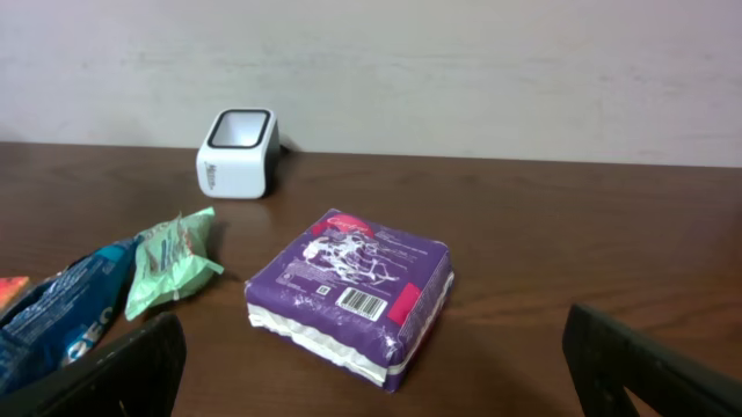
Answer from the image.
In a straight line, how far is the barcode at (364, 305) from the fingertips, in centimetres? Leave out the unit. Answer: 15.8
